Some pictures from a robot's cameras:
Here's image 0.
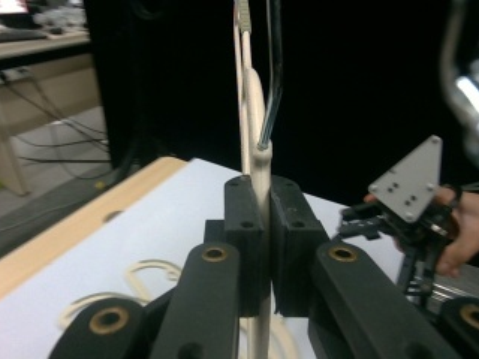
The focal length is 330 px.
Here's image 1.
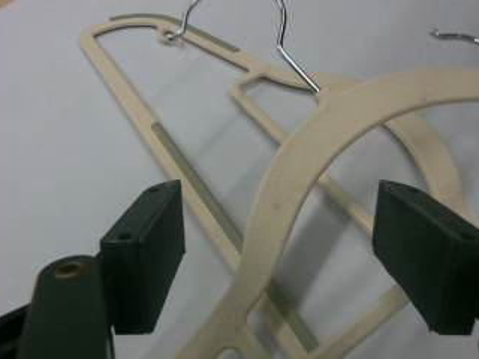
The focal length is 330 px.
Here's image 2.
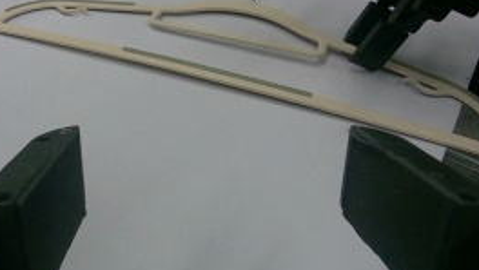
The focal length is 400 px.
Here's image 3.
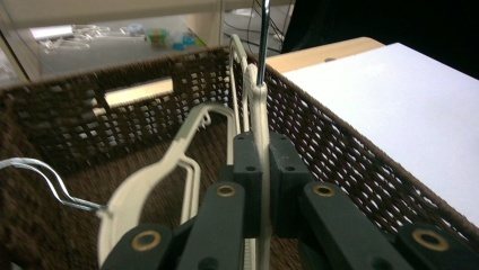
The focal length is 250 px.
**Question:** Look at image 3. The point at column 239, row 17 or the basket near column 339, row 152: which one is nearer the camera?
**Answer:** The basket near column 339, row 152 sits closer.

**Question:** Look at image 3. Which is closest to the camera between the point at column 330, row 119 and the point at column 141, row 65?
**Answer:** Going with the point at column 330, row 119.

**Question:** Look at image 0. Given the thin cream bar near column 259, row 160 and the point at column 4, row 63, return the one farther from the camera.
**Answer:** It's the point at column 4, row 63.

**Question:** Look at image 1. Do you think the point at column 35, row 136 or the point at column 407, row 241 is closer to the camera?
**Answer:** The point at column 407, row 241 is nearer the lens.

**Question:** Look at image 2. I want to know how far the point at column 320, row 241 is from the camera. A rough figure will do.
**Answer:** Depth: 21 cm.

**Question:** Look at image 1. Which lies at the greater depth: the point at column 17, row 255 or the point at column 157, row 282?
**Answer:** The point at column 17, row 255.

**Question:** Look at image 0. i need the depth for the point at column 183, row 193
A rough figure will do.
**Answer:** About 67 cm from the camera.

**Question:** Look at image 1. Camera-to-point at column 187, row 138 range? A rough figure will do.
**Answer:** That's 19 cm.

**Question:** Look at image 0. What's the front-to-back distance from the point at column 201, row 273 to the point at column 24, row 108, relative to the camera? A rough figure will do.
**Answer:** Just about 150 cm.

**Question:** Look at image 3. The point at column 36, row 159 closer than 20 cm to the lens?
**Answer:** No

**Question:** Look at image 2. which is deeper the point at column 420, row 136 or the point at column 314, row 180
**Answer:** That would be the point at column 420, row 136.

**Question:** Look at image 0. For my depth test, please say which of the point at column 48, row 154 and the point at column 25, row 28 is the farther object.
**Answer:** The more distant is the point at column 48, row 154.

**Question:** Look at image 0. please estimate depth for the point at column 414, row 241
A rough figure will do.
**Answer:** Its depth is about 34 cm.

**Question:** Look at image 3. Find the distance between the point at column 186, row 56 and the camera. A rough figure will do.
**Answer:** About 30 cm.

